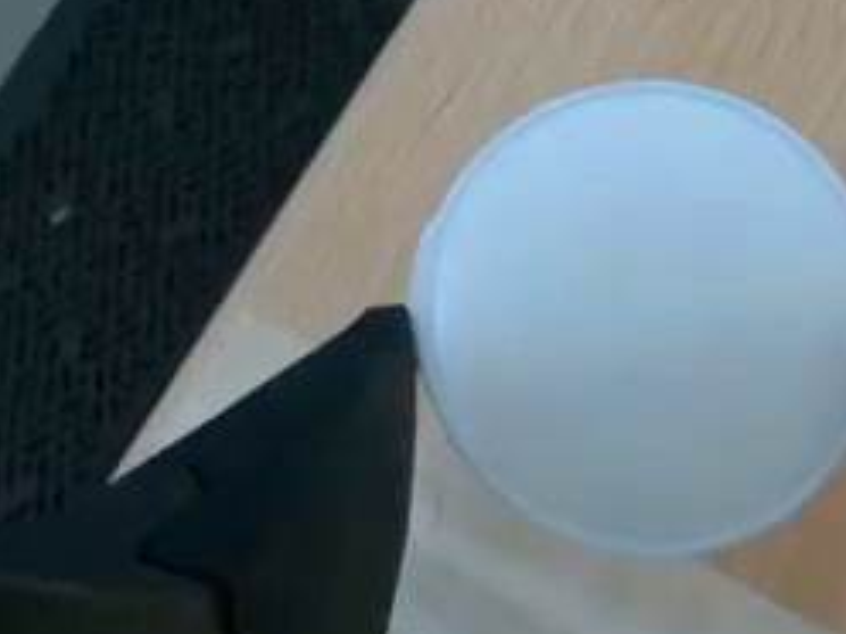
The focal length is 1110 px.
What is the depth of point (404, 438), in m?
0.096
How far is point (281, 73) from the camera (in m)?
0.577
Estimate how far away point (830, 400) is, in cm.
10.4
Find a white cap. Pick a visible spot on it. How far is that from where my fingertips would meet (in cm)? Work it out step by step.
Where the fingertips would meet: pixel (642, 357), depth: about 11.0 cm
White cap: pixel (646, 301), depth: about 10.4 cm
Ahead = object depth - fingertip depth = 10.4 - 11.0 = -0.6 cm
Right of the fingertips: about 0.0 cm
Down from the fingertips: about -0.6 cm
Total distance = sqrt(ahead^2 + right^2 + down^2) = sqrt((-0.6)^2 + 0.0^2 + (-0.6)^2) = 0.8 cm
